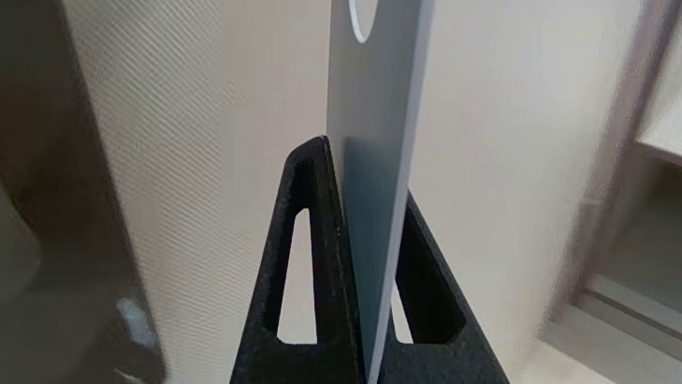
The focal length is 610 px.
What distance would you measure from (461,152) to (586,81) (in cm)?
32.2

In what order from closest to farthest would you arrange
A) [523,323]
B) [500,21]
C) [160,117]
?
[160,117], [500,21], [523,323]

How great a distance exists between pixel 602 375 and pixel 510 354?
0.24 metres

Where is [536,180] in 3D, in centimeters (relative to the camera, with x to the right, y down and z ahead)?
(22.4, -1.4, 73.3)

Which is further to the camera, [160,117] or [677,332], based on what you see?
[677,332]

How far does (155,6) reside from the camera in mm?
196

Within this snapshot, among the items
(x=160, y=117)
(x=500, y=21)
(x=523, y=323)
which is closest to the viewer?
(x=160, y=117)

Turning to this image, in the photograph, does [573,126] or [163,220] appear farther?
[573,126]

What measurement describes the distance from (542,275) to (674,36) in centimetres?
39.1

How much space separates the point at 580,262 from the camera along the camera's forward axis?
1144 millimetres

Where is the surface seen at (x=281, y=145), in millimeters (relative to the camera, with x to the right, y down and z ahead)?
(-28, -22, 283)

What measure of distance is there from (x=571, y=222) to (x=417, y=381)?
1.00m

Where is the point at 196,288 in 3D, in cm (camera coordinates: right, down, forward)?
(-6.6, 4.4, 27.3)

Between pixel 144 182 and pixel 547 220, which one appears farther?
pixel 547 220

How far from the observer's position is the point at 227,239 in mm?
277

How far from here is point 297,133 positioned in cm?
29.0

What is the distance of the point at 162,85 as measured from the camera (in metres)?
0.21

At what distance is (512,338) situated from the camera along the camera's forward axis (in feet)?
3.27

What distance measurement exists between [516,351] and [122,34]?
1009mm

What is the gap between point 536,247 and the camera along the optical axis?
0.88 meters

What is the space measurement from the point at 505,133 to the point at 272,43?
363mm

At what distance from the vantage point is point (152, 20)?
198mm

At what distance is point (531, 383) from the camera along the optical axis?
44.33 inches
